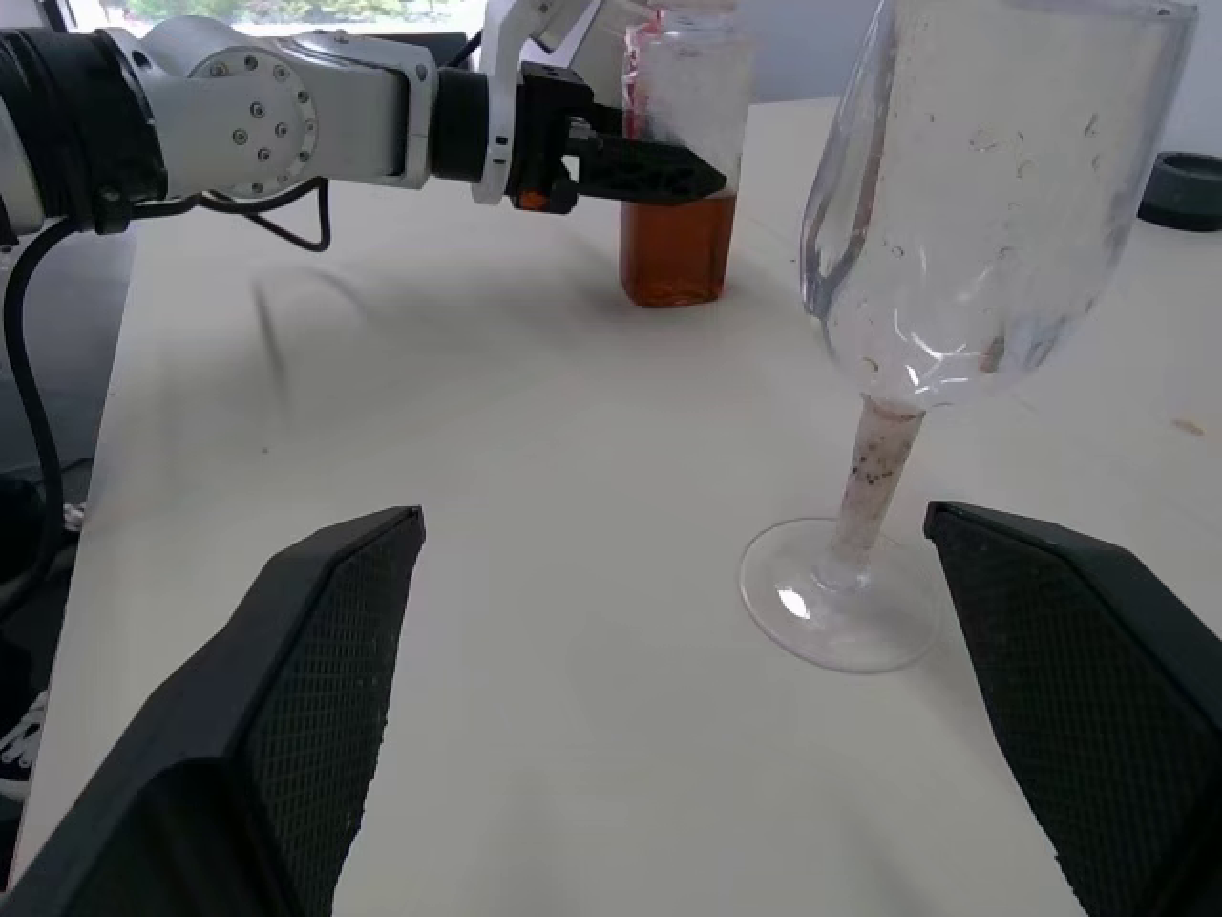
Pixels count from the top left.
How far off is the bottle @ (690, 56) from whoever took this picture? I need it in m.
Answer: 0.329 m
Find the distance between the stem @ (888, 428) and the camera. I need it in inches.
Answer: 7.5 in
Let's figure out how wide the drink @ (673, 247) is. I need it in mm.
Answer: 57 mm
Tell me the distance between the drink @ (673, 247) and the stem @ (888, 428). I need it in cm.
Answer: 22.5 cm
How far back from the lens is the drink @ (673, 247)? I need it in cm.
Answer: 38.9 cm
